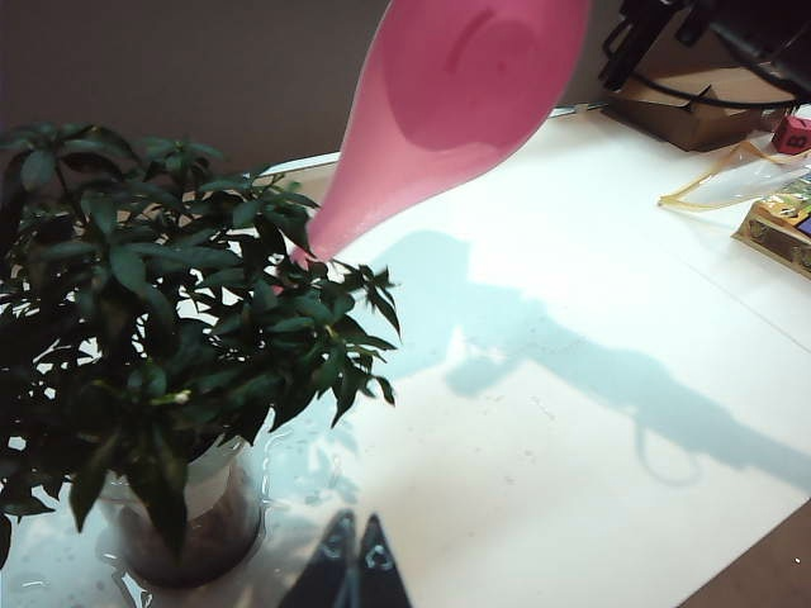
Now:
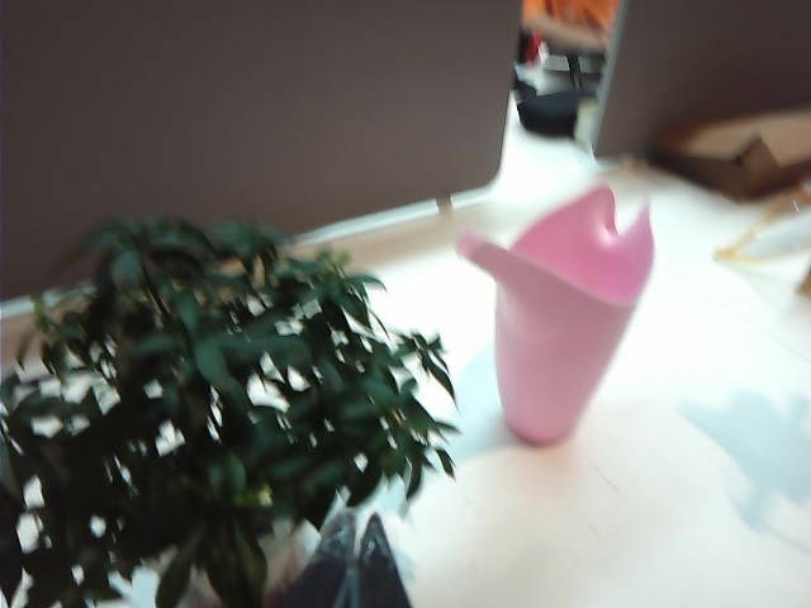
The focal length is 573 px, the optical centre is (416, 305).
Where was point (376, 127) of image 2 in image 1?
[326, 54]
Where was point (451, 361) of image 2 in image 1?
[397, 296]
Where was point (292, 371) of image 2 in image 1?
[224, 289]
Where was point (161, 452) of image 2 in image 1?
[80, 363]
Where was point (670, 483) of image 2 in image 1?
[603, 414]
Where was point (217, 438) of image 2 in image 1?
[141, 351]
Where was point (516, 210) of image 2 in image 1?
hidden
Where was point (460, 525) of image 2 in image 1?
[402, 453]
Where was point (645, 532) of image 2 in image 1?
[577, 459]
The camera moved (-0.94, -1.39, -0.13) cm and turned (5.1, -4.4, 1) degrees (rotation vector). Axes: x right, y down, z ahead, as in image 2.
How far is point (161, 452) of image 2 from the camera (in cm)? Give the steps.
Match in image 1: (80, 363)
Lens distortion: small
Without the rotation = (80, 363) rotated by (-5.1, 4.4, -1) degrees = (134, 417)
Parallax in y = 417 - 452 = -35 px
Pixels from centre = 417 - 305 = 112 px
Depth = (focal length × move down - pixels from centre × move ahead) / parallax = (573 × (-1.39) - 112 × (-0.13)) / (-35) = (-796.47 - (-14.56)) / (-35) = -781.91 / (-35) = 22.3 cm
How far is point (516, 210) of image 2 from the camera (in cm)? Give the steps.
Match in image 1: hidden, so can't triangulate
Estimated depth ≈ 95.6 cm
